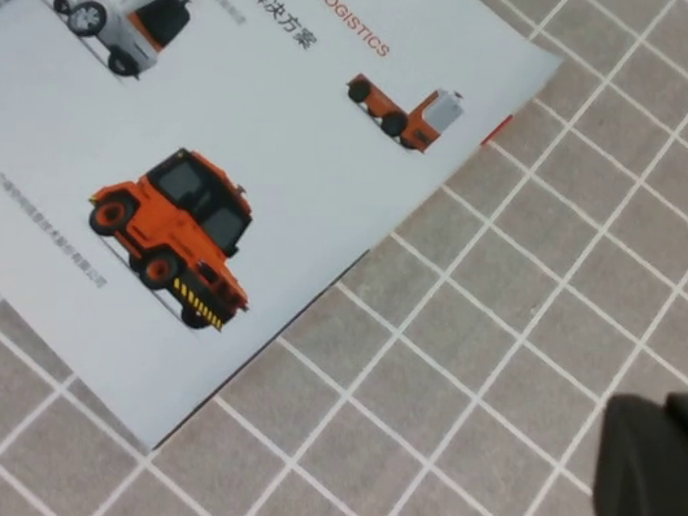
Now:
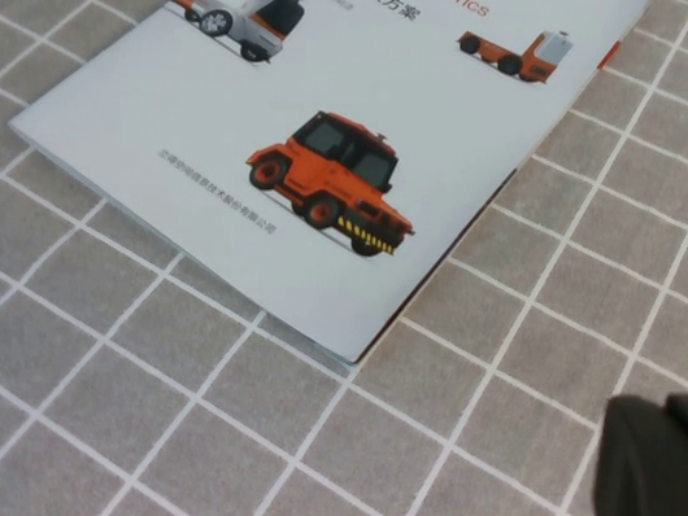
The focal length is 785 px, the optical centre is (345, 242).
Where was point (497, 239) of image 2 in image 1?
[332, 323]
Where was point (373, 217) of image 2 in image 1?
[210, 283]
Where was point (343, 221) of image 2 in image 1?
[179, 283]
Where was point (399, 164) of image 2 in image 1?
[251, 224]
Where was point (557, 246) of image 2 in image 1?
[388, 339]
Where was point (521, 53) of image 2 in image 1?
[408, 112]
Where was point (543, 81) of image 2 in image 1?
[422, 149]
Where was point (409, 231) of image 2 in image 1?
[243, 306]
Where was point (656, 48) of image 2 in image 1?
[548, 125]
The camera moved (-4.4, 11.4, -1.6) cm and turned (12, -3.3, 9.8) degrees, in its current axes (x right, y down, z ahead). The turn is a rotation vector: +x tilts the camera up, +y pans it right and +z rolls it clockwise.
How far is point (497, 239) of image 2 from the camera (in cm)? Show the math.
In image 1: (332, 323)
Lens distortion: small
Without the rotation = (332, 323) rotated by (-12, 3.3, -9.8) degrees = (407, 492)
Disparity in y = 492 − 239 = 253 px
Pixels from centre = 492 − 242 = 250 px
Depth = (focal length × move down − pixels from centre × move ahead) / disparity = (785 × 11.4 − 250 × (-1.6)) / 253 = (8949 − (-400)) / 253 = 9349 / 253 = 37.0 cm
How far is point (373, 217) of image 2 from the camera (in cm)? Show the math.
In image 1: (210, 283)
Lens distortion: small
Without the rotation = (210, 283) rotated by (-12, 3.3, -9.8) degrees = (276, 470)
Disparity in y = 470 − 217 = 253 px
Pixels from centre = 470 − 242 = 228 px
Depth = (focal length × move down − pixels from centre × move ahead) / disparity = (785 × 11.4 − 228 × (-1.6)) / 253 = (8949 − (-364.8)) / 253 = 9313.8 / 253 = 36.8 cm
